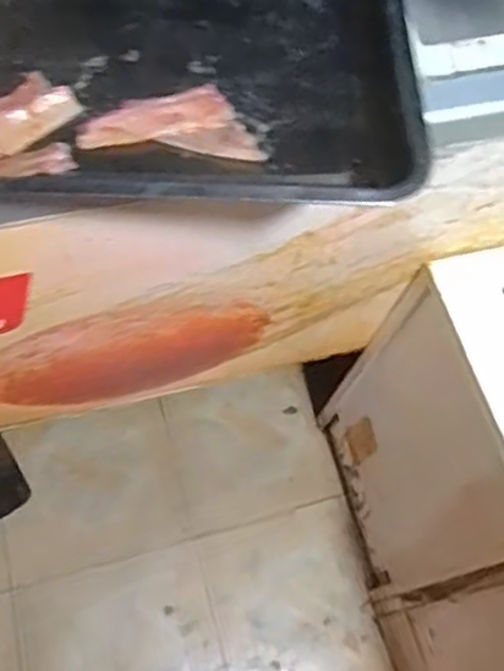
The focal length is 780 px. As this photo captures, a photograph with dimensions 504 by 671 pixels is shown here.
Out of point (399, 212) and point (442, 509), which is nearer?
point (399, 212)

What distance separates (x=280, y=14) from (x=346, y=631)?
1.120 m

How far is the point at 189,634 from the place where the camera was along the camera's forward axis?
1.376 meters

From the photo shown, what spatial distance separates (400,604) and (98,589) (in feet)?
1.628

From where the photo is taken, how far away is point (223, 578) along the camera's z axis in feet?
4.670

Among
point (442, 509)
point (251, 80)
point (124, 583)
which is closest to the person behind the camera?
point (251, 80)

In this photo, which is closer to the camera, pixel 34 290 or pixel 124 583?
pixel 34 290

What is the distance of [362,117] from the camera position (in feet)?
1.874

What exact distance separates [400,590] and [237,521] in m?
0.306

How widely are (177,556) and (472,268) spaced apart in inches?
30.86

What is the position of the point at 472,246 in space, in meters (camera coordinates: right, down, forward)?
(0.256, -0.109, 0.921)

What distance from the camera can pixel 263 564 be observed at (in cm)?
144.2

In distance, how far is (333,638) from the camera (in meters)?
1.439

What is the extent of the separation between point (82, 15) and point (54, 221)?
7.03 inches

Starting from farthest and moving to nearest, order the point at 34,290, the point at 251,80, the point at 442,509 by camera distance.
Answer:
the point at 442,509 → the point at 34,290 → the point at 251,80

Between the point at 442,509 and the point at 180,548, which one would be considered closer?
the point at 442,509

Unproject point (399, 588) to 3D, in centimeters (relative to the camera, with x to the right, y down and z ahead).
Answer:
(22.2, 37.4, 131.9)

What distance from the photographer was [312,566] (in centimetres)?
144.1

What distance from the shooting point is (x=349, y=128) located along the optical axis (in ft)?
1.876

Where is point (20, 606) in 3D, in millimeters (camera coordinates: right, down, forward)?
(-392, 440, 1398)

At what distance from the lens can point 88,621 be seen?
1.391m

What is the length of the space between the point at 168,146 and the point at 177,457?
1.017m

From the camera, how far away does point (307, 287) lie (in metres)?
0.900
